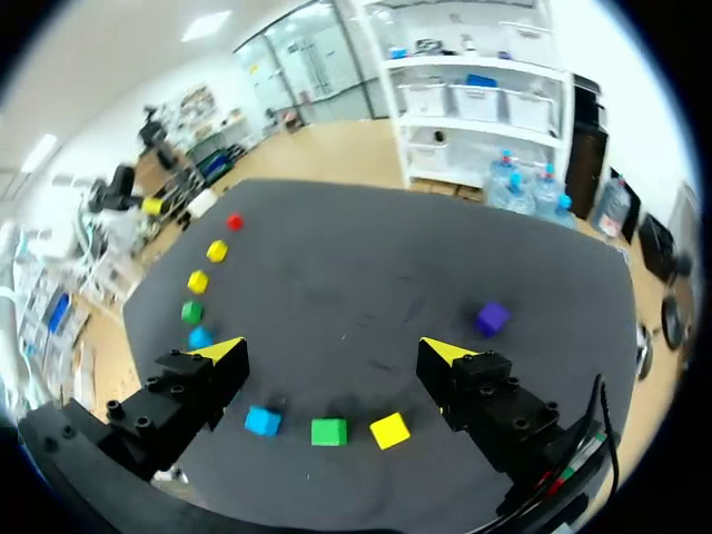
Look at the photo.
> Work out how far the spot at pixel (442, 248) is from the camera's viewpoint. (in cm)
roughly 34.6cm
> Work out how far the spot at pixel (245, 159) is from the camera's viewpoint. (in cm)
roughly 366.9cm
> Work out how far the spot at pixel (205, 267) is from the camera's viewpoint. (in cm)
roughly 50.6cm
